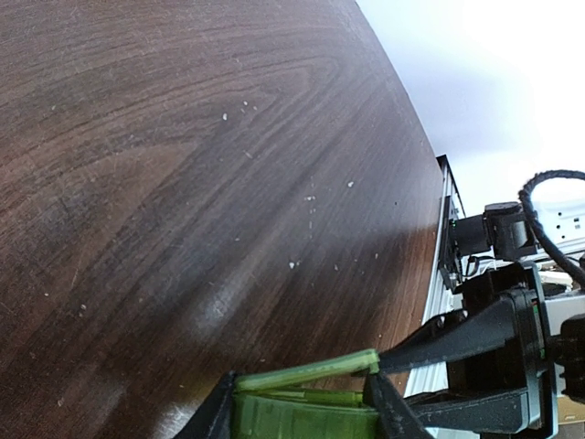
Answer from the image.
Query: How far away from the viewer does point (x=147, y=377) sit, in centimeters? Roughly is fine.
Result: Depth: 10 cm.
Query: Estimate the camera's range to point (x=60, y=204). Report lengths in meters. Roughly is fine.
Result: Maybe 0.09 m.
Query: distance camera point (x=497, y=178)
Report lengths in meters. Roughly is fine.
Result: 0.57 m, roughly.
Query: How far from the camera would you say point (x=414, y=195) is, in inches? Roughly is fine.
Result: It's roughly 15 in from the lens.
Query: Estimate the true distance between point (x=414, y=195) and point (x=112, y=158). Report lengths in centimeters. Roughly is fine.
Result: The distance is about 35 cm.
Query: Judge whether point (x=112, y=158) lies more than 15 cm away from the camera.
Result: no
